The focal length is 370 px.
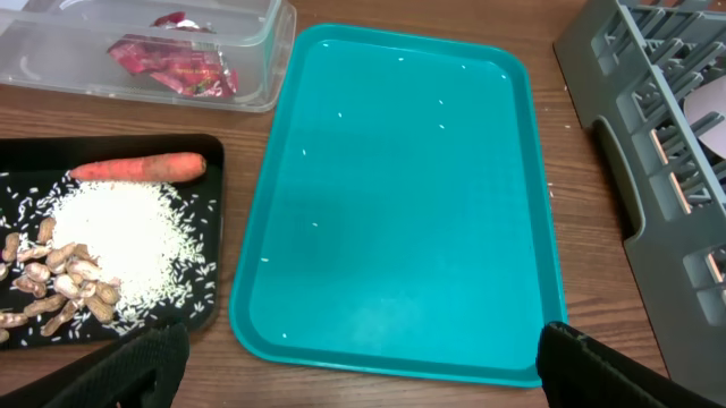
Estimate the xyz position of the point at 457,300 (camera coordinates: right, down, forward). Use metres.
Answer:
(0.088, 0.090, 0.347)

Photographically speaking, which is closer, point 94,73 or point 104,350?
point 104,350

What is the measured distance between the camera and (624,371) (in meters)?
0.067

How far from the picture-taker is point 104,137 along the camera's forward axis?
1.139 ft

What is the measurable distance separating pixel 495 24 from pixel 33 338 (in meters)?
0.643

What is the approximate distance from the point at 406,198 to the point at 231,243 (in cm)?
18.0

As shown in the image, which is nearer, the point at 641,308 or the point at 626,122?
the point at 641,308

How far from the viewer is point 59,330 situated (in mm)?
298

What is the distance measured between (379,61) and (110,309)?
1.300 ft

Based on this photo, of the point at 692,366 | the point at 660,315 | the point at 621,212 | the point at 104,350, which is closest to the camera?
the point at 104,350

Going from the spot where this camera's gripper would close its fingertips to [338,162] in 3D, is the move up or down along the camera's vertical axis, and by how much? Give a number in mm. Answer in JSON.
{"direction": "up", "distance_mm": 80}

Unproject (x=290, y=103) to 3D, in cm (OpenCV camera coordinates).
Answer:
(-8.5, -11.8, 42.7)

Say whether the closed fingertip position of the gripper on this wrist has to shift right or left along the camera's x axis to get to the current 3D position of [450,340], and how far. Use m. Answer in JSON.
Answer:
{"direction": "right", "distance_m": 0.079}

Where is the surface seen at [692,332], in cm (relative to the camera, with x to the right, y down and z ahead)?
(28.8, 11.2, 32.0)

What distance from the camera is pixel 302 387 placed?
11.85 inches

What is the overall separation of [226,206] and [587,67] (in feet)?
1.531

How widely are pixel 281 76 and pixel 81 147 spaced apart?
0.218 metres

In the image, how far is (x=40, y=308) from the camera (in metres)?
0.298

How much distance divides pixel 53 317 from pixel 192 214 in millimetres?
135

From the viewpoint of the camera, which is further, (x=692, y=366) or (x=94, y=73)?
(x=94, y=73)

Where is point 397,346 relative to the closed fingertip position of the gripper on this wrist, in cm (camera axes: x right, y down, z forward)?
(3.0, 9.0, 22.7)

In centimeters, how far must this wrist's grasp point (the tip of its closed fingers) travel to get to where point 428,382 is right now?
25.4

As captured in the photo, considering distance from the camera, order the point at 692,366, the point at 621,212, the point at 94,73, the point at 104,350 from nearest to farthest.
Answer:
the point at 104,350, the point at 692,366, the point at 94,73, the point at 621,212

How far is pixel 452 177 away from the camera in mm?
407

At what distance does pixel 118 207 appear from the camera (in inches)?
13.72

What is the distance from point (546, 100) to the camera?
0.482 m

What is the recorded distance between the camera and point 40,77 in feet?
1.306
